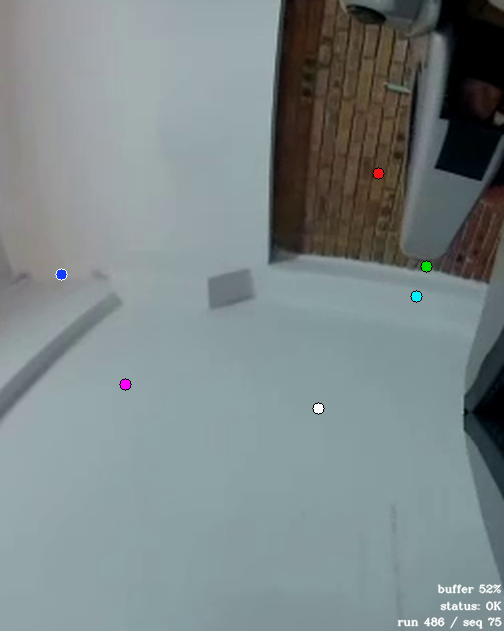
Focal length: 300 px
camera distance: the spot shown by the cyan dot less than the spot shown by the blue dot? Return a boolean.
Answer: True
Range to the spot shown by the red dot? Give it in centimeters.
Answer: It's roughly 129 centimeters from the lens.
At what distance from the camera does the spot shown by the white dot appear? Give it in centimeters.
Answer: It's roughly 81 centimeters from the lens.
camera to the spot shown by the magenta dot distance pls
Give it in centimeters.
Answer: 96 centimeters.
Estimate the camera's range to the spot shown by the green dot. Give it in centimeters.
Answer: The depth is 138 centimeters.
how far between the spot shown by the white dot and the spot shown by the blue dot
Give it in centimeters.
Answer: About 164 centimeters, straight-line.
